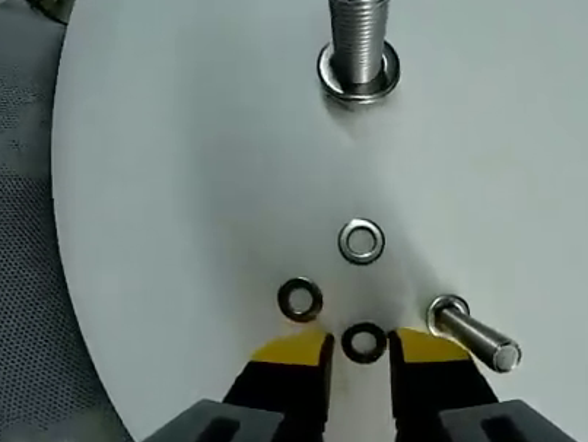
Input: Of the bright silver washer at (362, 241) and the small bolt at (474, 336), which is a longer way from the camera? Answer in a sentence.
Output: Ranking the bright silver washer at (362, 241) and the small bolt at (474, 336) by depth, the farther comes out as the bright silver washer.
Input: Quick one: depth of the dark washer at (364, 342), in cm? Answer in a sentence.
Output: In camera coordinates, the dark washer at (364, 342) has a depth of 12.3 centimetres.
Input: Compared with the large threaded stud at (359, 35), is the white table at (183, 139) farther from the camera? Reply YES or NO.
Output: YES.
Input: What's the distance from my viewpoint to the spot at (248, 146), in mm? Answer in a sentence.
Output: The distance from the camera to the spot at (248, 146) is 142 millimetres.
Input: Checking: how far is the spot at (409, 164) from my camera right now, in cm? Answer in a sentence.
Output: The range from the camera to the spot at (409, 164) is 12.6 centimetres.
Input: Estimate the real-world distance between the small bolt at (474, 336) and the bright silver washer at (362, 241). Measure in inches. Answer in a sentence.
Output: The estimated distance from the bright silver washer at (362, 241) to the small bolt at (474, 336) is 2.4 inches.
